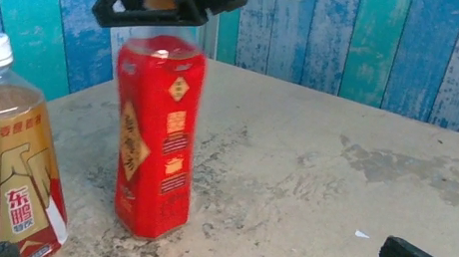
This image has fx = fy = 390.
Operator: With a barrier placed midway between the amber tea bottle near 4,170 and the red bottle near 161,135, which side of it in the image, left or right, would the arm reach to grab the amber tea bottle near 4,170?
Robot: Left
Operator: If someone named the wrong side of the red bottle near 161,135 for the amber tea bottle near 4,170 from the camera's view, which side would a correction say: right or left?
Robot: Left
